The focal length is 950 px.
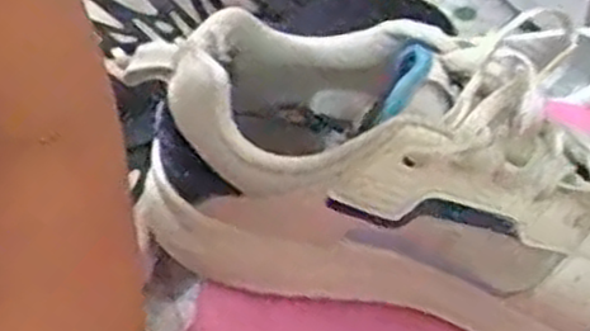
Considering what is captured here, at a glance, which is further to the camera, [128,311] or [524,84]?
[524,84]

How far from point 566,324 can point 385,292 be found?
7.9 cm

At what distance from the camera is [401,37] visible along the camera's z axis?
0.412m

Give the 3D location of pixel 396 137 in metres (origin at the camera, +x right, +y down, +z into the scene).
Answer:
(0.038, -0.010, 0.354)

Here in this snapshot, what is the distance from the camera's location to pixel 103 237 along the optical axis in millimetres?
265

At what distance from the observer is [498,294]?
0.390 m

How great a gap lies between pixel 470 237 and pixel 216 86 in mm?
119

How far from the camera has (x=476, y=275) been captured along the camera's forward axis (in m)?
0.388

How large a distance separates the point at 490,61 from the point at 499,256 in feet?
0.261

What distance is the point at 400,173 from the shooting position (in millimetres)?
357

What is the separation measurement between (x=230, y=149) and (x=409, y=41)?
93mm

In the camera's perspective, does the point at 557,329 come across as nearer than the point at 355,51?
Yes

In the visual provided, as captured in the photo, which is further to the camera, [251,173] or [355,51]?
[355,51]

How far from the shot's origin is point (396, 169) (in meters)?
0.357

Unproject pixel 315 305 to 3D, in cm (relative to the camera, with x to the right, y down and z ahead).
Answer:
(0.9, 6.4, 43.8)

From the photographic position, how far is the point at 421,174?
14.03 inches

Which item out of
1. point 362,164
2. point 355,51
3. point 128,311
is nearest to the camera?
point 128,311

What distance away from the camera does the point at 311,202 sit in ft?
1.225

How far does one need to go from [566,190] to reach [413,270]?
73 millimetres

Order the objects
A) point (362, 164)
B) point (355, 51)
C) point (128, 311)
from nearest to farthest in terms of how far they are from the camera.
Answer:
point (128, 311), point (362, 164), point (355, 51)

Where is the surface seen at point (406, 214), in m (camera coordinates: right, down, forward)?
(0.043, 0.019, 0.362)

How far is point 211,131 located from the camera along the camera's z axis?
386mm

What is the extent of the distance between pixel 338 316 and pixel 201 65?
0.434 ft
